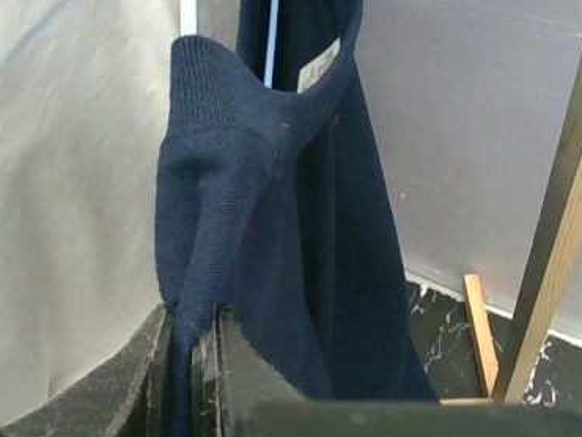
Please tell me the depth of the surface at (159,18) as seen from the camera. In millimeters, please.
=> 370 mm
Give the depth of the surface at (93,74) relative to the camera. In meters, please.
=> 0.355 m
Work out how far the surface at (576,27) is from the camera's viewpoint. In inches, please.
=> 15.4 in
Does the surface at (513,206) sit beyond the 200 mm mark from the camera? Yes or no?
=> Yes
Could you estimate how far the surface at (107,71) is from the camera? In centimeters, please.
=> 36.4 cm
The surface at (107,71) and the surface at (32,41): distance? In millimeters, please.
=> 61 mm
